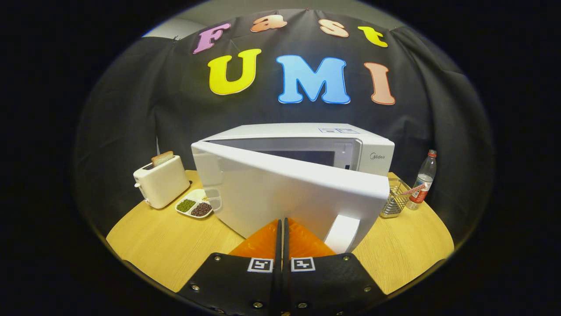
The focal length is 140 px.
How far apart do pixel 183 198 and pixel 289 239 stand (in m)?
0.497

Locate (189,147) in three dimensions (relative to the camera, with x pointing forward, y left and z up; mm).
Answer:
(702, 550, 107)

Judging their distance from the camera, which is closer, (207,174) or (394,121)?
(207,174)

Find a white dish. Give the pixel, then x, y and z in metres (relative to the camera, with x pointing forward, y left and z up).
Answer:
[196, 204], at (0.395, 0.295, -0.155)

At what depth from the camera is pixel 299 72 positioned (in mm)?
553

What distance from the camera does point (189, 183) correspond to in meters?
0.529

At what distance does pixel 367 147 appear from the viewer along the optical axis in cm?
20.3

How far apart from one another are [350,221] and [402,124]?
2.511ft

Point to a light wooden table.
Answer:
[166, 245]

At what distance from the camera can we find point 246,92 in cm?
61.1

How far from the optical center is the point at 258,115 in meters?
0.652

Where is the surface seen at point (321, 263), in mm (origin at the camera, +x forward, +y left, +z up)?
(62, -21, -67)

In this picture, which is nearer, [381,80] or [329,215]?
[329,215]

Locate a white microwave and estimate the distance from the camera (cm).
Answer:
[307, 176], 11.7 cm

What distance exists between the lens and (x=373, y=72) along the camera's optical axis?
488 millimetres

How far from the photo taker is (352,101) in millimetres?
579

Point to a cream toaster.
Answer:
(161, 183)

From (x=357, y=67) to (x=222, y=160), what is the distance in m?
0.788

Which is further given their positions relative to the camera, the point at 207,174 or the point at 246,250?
the point at 207,174

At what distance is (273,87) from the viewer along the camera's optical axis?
1.958 ft

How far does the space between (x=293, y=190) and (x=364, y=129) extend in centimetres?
66.2
